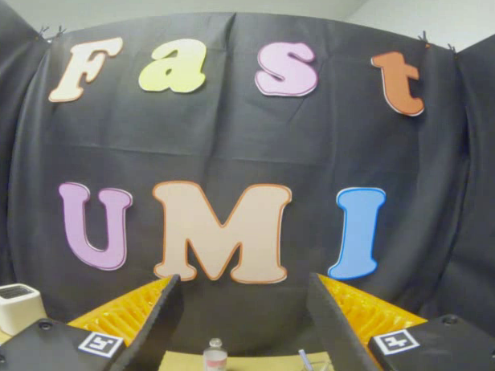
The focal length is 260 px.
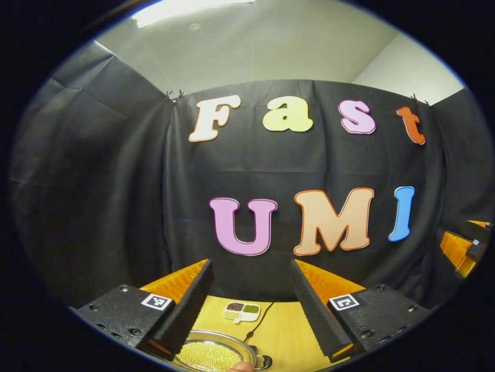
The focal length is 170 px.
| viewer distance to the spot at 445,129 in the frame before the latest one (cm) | 73.7 |
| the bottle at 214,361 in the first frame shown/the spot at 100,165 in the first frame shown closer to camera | bottle at 214,361 in the first frame shown |
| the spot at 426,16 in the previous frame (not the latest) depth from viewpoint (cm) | 95.3 |
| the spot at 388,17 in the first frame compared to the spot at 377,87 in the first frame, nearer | spot at 377,87 in the first frame |
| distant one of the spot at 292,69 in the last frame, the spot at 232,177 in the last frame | spot at 292,69 in the last frame |
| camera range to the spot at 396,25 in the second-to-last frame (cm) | 126.7 |
